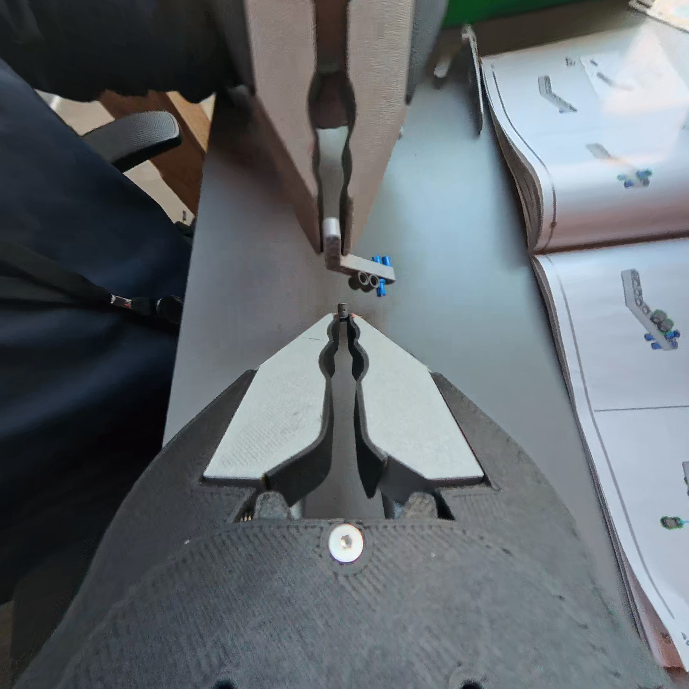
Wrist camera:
How distant is point <400, 490> from the light grey bent beam located at <357, 269>?
=> roughly 0.109 meters
How distant is the open instruction booklet located at <615, 186> from the grey table located at <447, 335>?
=> roughly 0.118 meters
How distant is the chair armrest located at <137, 134> from point <669, 394>?
=> roughly 0.619 meters
How distant is point <104, 376> from point <82, 683>?
=> roughly 0.235 meters
How distant is point <244, 76> from point <293, 35>?
=> roughly 0.023 meters
Is the chair armrest located at <137, 134> further away from the camera than the open instruction booklet located at <615, 186>?
=> yes
